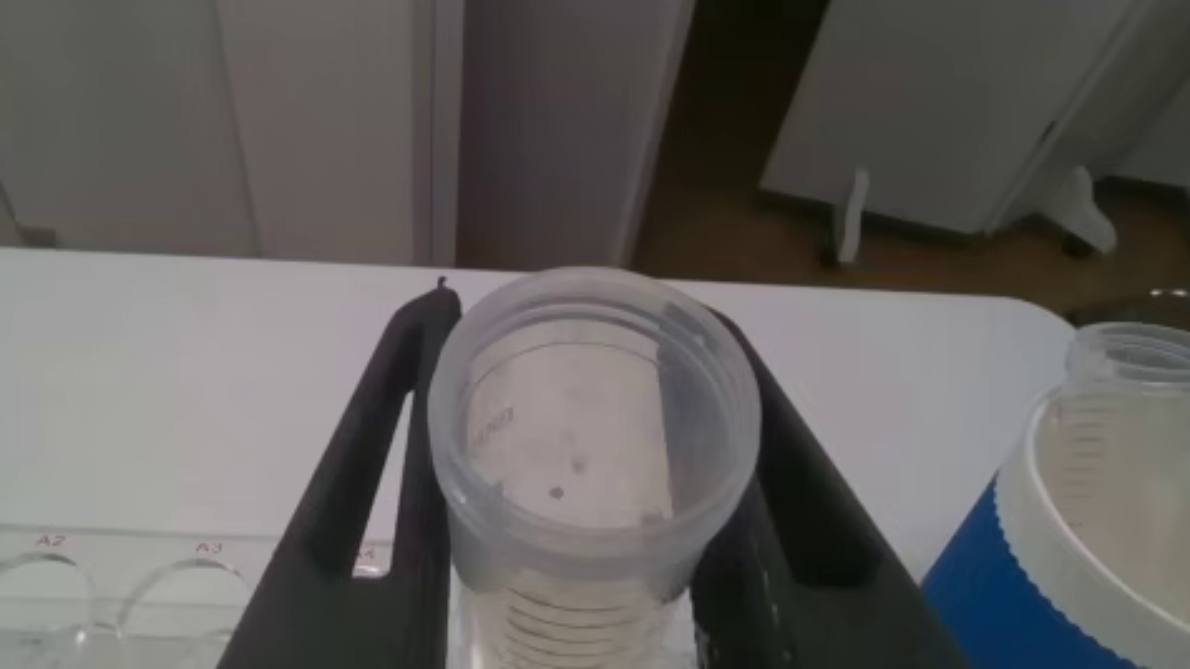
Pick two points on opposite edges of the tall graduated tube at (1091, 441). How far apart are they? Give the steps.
Physical size ≈ 3.8 cm
Opposite edges: (1042, 426), (1184, 469)
Apparent size = sqrt((1184 - 1042)^2 + (469 - 426)^2) = 148 px
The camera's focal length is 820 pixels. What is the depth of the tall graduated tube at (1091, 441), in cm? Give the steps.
Distance from the camera = focal length * physical size / apparent size = 820 * 3.8 / 148 = 21.1 cm
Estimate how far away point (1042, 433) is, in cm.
20.4
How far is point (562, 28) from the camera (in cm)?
99.8
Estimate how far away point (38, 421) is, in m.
0.29
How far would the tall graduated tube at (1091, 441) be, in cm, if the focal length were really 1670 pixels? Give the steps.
Distance from the camera = focal length * physical size / apparent size = 1670 * 3.8 / 148 = 42.9 cm
